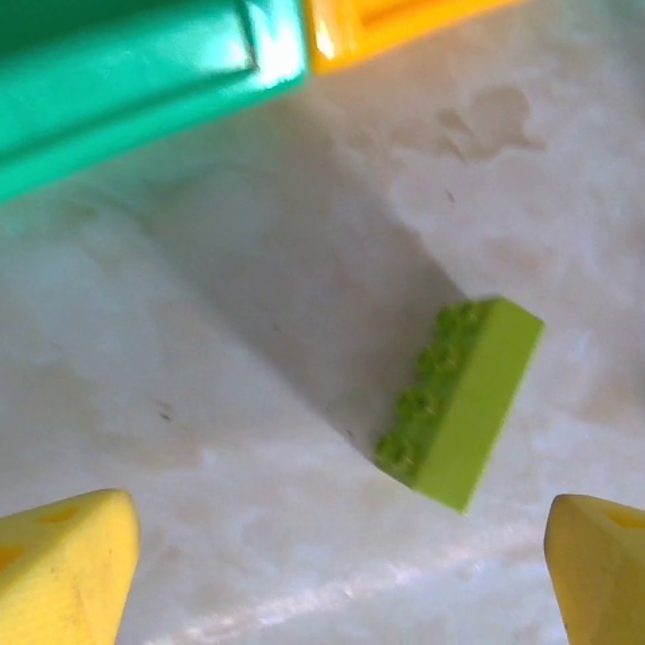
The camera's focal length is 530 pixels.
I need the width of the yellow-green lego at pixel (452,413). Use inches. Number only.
1.2
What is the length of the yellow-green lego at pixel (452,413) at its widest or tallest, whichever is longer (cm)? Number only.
6.2
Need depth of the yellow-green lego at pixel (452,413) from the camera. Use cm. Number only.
15.5
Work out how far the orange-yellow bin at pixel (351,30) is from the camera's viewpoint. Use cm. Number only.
14.5
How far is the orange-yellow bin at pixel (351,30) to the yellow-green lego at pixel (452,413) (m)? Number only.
0.112
